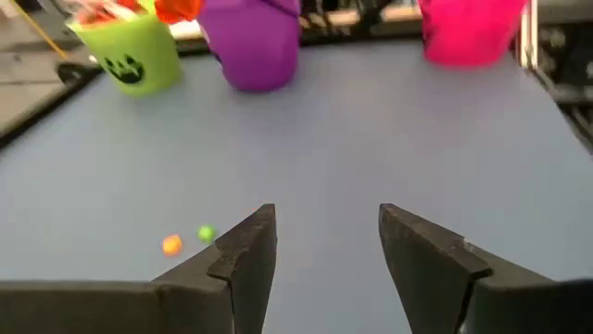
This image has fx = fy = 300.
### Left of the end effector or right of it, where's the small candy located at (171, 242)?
Hmm, left.

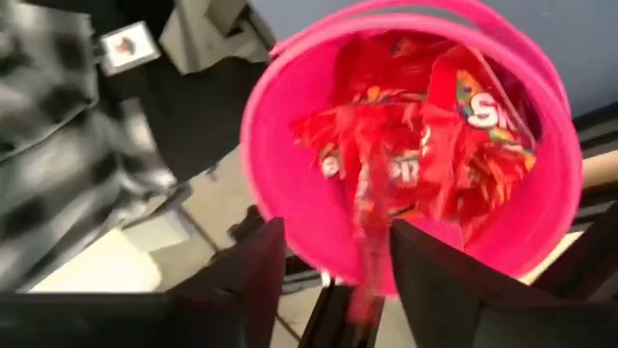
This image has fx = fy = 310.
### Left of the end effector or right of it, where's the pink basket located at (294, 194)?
Hmm, left.

